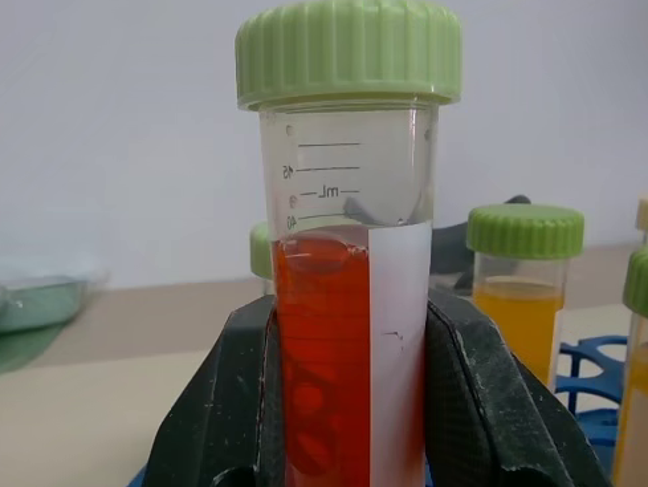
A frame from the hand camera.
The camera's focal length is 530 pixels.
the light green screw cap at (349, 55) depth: 3 in
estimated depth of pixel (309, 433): 3 in
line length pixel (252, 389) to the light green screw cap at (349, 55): 2 in
